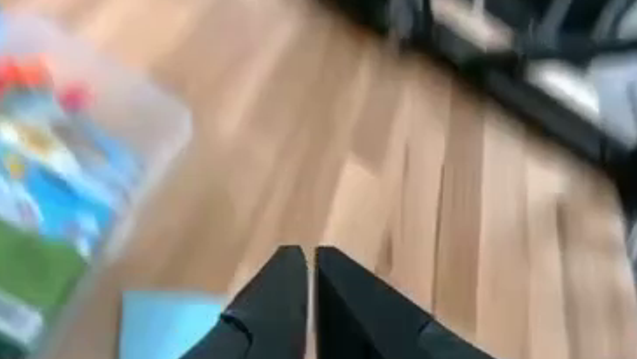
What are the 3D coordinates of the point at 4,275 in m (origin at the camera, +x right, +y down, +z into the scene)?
(-0.143, 0.044, 0.245)

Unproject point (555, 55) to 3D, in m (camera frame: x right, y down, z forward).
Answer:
(0.244, -0.129, 0.610)

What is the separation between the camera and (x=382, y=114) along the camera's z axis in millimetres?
537

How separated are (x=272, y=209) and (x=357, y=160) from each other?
110 mm

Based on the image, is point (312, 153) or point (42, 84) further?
point (312, 153)

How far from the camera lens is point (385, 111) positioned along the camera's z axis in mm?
540

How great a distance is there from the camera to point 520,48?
24.71 inches

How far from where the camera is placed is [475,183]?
1.790 feet

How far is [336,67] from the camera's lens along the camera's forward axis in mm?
543

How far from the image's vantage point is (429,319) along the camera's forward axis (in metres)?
0.075

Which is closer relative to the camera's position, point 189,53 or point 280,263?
point 280,263

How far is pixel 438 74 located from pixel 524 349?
311 millimetres

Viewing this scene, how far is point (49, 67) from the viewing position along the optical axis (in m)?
0.364

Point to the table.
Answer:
(310,296)

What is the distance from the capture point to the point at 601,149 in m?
0.676

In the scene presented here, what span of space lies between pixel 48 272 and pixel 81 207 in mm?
42

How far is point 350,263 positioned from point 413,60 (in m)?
0.559

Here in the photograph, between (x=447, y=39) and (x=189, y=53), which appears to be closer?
(x=189, y=53)
